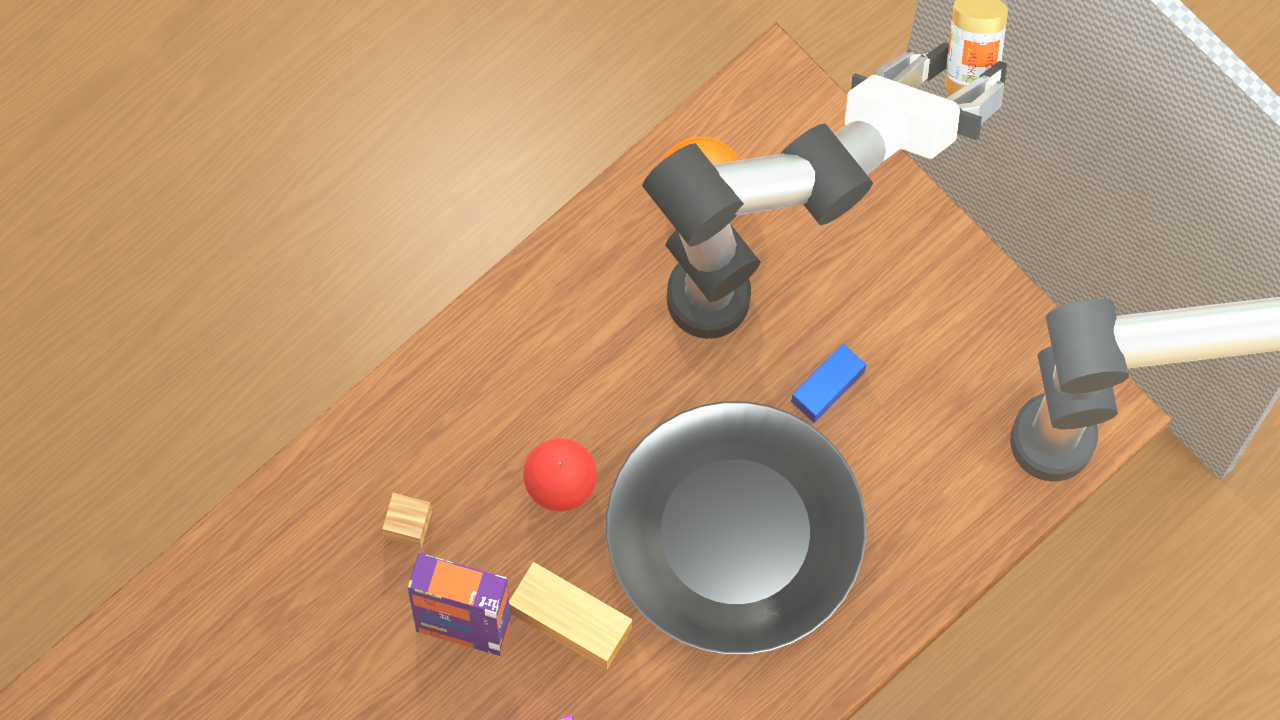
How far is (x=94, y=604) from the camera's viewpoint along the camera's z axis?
427.3 cm

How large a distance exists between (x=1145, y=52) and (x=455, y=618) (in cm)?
88.6

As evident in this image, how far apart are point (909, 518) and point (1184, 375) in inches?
31.54

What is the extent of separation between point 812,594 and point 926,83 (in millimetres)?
924

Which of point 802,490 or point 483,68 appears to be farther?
point 483,68

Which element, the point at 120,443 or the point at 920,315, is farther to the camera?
the point at 120,443

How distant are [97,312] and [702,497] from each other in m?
1.152

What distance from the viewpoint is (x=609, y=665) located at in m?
3.426

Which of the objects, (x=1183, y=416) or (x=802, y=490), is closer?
(x=802, y=490)

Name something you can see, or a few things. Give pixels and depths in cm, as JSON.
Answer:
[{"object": "cube", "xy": [407, 520], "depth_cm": 342.8}, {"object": "plate", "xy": [736, 527], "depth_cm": 346.3}]

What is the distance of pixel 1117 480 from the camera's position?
14.211 ft

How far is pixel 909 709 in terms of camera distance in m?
4.251

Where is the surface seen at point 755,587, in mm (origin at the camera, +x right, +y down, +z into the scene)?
(106, 210, 3447)

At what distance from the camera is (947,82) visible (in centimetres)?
343.7

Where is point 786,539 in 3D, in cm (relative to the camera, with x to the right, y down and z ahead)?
(13.5, 16.6, 346.0)

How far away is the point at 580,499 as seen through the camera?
3.430 m

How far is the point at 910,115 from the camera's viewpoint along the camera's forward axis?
330.5 centimetres

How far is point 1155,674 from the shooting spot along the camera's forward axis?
4.266 meters
